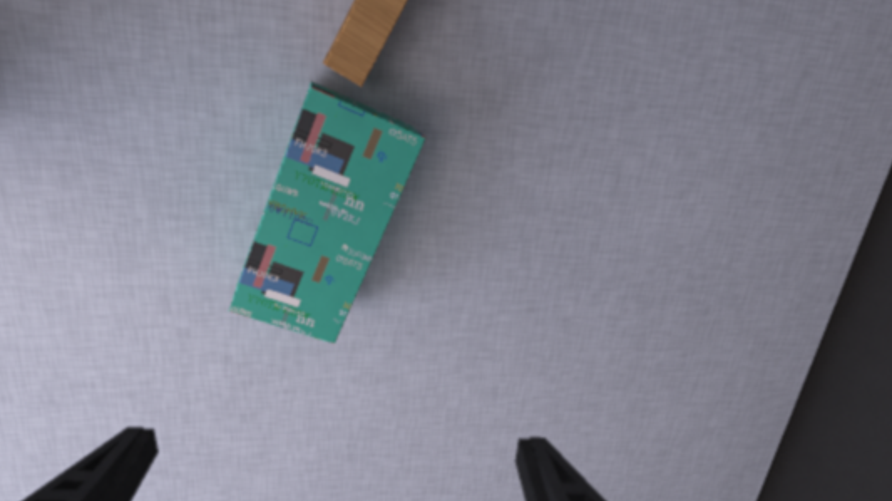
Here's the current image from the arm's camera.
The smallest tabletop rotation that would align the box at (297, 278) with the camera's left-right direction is 64°.
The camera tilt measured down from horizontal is 66°.
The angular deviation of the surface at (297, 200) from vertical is 90°.
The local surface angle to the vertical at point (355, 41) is 90°.
